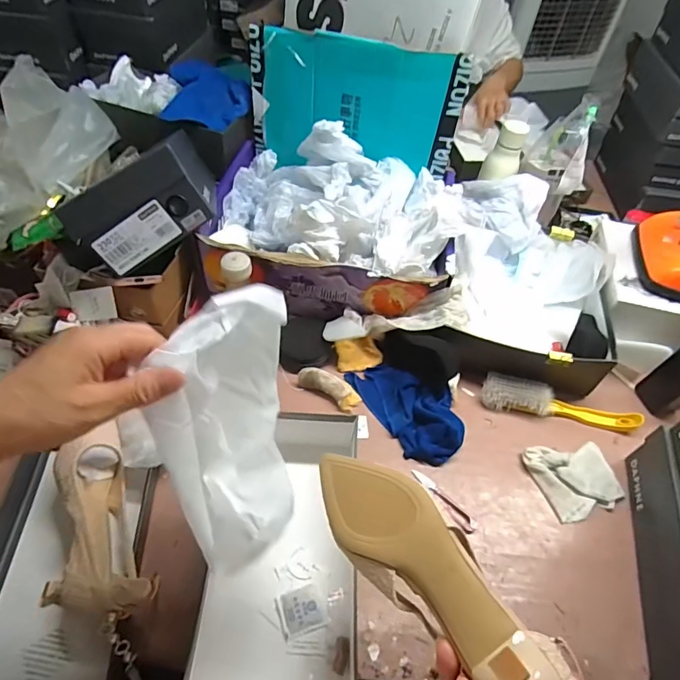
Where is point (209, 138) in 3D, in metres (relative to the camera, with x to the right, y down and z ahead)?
(-0.231, -0.355, 0.797)

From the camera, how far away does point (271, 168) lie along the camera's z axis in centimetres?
85.9

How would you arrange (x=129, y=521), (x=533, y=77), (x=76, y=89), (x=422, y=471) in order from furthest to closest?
(x=533, y=77), (x=76, y=89), (x=422, y=471), (x=129, y=521)

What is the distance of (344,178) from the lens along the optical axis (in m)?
0.69

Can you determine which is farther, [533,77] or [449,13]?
[533,77]

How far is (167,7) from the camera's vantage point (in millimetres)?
926

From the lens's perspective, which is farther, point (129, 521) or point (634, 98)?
point (634, 98)

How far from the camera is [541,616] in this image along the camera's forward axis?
1.719 ft

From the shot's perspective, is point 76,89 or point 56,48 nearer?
point 76,89

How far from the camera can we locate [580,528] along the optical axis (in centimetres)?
59.4

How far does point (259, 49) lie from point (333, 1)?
147 millimetres

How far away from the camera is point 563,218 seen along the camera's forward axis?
3.166 ft

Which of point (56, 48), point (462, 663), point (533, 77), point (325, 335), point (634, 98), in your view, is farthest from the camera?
point (533, 77)

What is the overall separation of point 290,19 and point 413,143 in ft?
0.89

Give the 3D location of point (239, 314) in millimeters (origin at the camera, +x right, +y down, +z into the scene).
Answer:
(-77, -20, 347)

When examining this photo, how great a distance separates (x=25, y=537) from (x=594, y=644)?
0.67 metres

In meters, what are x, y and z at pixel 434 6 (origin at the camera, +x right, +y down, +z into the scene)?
(0.135, -0.477, 0.647)

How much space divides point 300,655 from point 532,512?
0.34 m

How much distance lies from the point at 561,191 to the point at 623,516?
56.4 centimetres

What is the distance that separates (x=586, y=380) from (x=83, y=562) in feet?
2.28

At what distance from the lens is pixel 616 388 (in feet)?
2.46

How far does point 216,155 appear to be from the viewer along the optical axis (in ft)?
2.63

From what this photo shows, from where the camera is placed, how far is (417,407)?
65.9 centimetres
